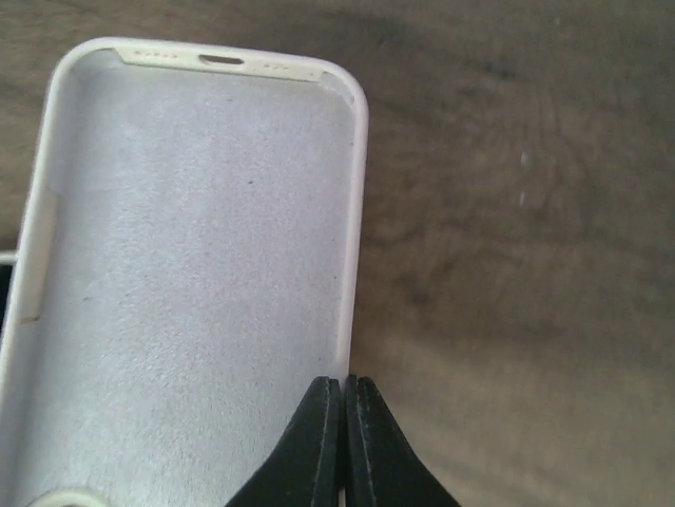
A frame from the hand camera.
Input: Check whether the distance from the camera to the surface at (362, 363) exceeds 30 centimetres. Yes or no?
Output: no
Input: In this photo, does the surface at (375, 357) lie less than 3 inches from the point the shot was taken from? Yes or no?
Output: no
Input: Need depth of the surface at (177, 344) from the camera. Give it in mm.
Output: Its depth is about 118 millimetres.
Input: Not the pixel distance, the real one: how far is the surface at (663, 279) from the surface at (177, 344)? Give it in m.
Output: approx 0.152 metres
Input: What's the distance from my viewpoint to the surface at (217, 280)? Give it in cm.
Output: Roughly 11.7 centimetres.
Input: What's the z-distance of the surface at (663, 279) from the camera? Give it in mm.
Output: Depth: 130 millimetres.
